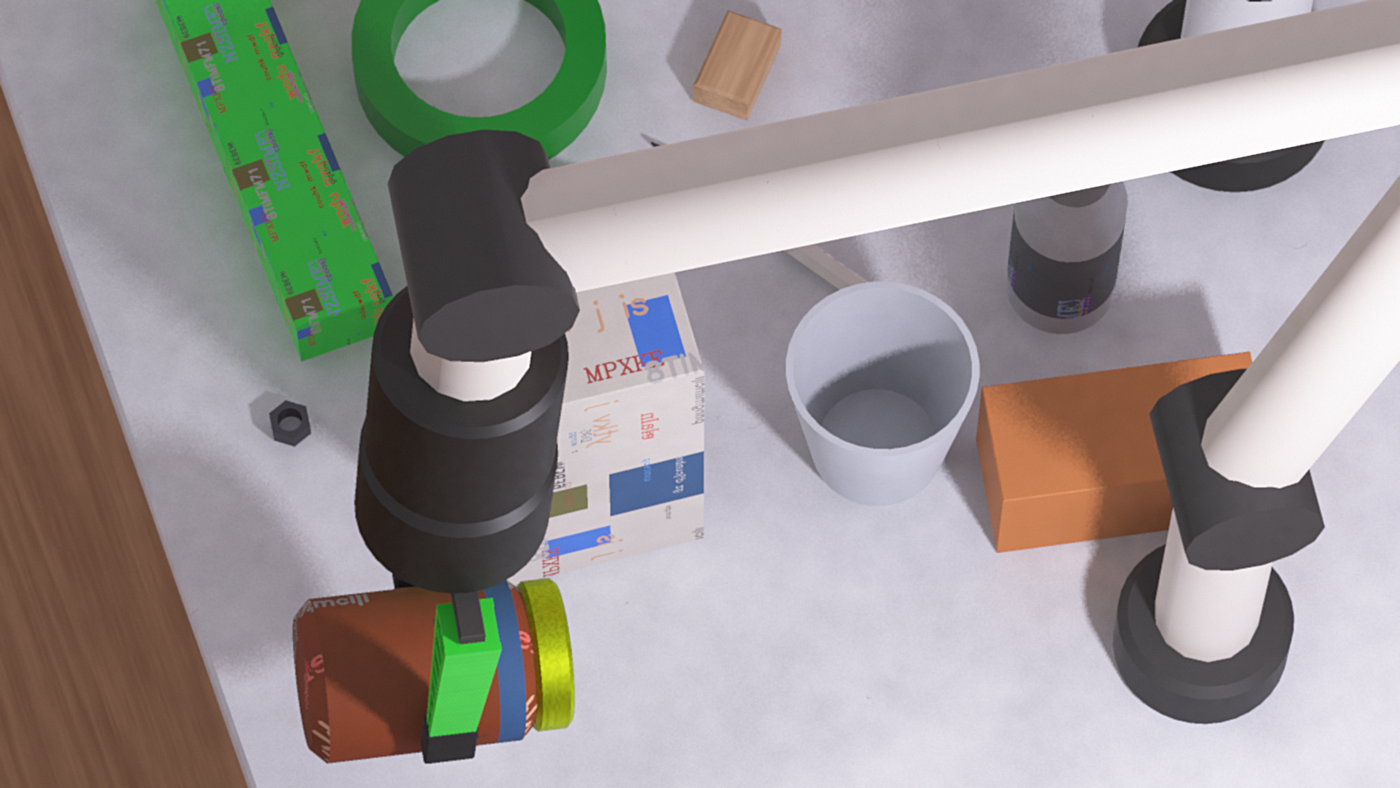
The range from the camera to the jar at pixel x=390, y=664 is 2.13 metres.
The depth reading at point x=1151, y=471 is 2.28 metres.
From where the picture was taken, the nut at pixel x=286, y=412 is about 2.35 metres away.
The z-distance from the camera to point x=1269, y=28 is 1.86 metres.
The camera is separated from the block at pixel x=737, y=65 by 2.41 metres.
